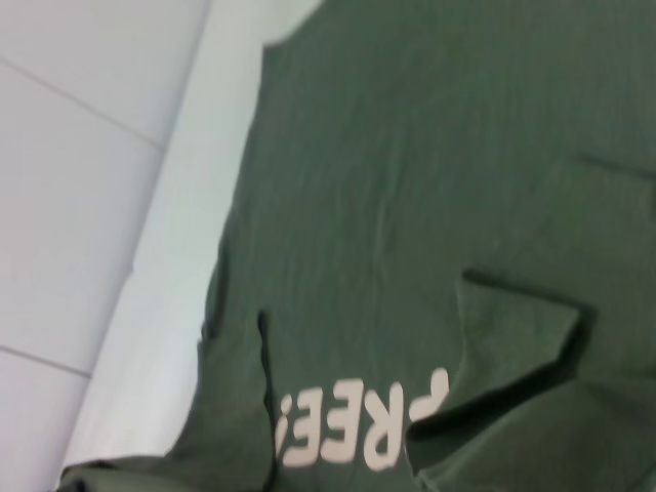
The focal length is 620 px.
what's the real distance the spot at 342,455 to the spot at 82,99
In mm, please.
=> 809 mm
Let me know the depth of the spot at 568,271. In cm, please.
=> 32.1 cm
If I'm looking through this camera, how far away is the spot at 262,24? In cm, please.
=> 90.5 cm
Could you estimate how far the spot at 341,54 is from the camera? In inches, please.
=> 25.5 in
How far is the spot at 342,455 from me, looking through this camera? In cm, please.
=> 40.2 cm
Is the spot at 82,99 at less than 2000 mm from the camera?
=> Yes
